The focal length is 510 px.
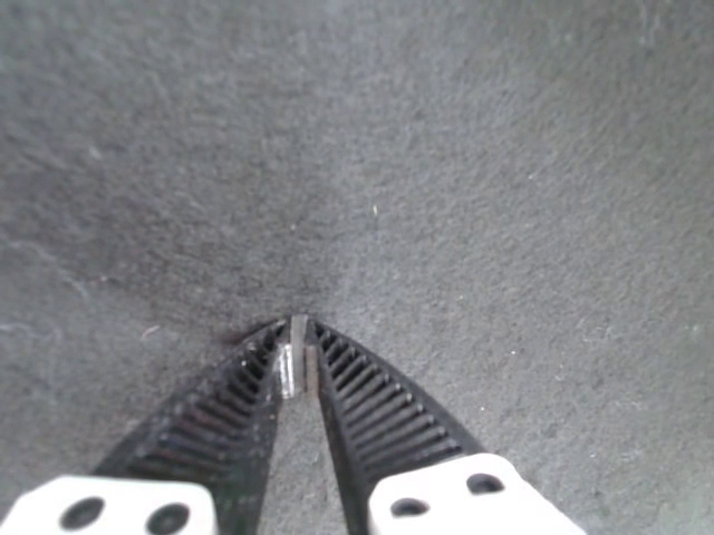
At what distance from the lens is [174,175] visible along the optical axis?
119 mm

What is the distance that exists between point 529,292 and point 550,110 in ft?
0.19

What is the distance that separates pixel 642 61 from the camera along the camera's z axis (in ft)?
0.47

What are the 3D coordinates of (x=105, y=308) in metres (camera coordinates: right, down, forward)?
(-0.059, 0.012, 0.126)

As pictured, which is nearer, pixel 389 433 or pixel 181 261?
pixel 389 433

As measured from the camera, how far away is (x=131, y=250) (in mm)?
122

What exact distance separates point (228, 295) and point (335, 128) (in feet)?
0.17

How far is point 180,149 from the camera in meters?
0.12

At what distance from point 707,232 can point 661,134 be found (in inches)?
1.91

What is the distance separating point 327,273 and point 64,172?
2.67 inches

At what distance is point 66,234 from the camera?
0.12m

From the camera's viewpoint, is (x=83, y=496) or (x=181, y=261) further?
(x=181, y=261)

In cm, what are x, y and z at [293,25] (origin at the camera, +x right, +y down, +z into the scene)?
(-1.1, -5.2, 11.3)

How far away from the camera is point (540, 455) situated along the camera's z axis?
203mm

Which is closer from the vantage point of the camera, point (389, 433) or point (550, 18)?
point (389, 433)

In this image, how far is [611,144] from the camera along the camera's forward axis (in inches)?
6.03

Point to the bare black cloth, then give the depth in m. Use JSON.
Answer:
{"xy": [446, 168], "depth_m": 0.140}

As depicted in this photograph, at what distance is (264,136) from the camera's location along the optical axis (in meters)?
0.12
